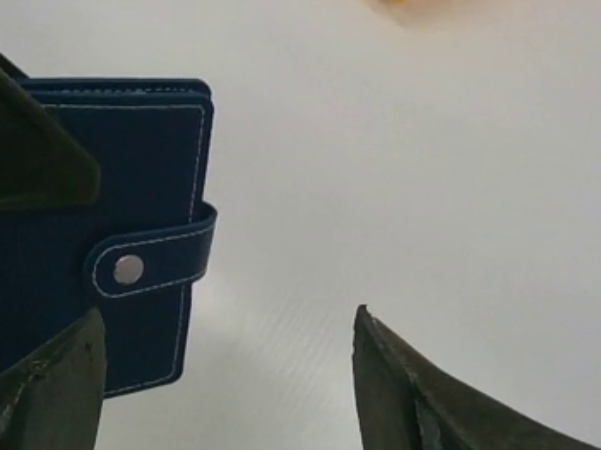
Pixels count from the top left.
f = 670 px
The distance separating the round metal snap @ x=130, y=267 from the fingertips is 62 mm.
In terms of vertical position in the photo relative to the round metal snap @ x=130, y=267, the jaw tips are further down.
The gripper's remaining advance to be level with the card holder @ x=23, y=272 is 36 mm.
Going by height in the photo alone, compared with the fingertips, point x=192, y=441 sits lower.
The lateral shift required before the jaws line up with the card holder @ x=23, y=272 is 59 mm left.
